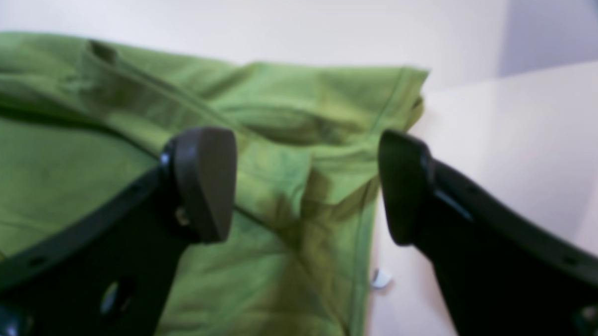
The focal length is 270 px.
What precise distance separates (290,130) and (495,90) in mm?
161

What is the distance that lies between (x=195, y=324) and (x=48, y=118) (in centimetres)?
13.9

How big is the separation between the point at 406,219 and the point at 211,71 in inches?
5.27

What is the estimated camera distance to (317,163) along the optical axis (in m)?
0.159

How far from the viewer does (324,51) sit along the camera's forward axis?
0.182 metres

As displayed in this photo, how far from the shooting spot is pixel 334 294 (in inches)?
6.51

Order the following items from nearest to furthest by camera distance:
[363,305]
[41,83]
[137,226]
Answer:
1. [137,226]
2. [41,83]
3. [363,305]

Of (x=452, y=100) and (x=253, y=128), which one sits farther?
(x=452, y=100)

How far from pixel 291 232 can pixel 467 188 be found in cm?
11.1

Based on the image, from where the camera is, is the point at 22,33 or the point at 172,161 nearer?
the point at 172,161

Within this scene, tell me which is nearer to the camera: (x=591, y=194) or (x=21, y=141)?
(x=21, y=141)

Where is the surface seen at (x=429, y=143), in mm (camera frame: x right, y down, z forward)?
(90, -17, 184)

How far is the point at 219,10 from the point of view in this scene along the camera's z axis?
176 mm

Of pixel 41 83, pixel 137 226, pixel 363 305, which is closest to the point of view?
pixel 137 226

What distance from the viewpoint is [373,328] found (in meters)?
0.169

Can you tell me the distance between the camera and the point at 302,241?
0.166 m

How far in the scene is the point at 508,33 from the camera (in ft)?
0.666

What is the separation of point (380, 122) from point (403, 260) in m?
0.091

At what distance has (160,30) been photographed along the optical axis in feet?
0.557

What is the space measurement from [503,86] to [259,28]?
182 millimetres

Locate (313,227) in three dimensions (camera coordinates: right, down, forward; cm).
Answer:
(0.9, 3.7, 16.7)

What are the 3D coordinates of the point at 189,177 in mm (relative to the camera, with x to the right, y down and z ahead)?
(-30, 2, 75)

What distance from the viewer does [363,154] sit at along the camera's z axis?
15.7 centimetres
